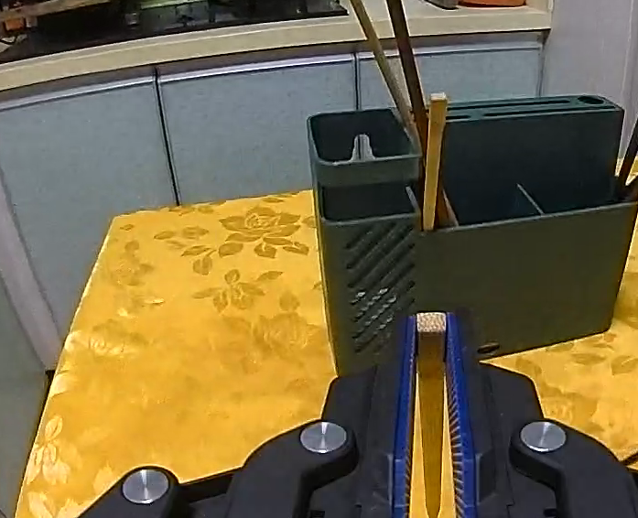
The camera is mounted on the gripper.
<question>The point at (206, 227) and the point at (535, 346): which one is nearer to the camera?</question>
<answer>the point at (535, 346)</answer>
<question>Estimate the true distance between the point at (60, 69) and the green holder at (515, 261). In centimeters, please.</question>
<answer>approximately 88.5 centimeters</answer>
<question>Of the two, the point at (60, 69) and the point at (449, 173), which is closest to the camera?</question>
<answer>the point at (449, 173)</answer>
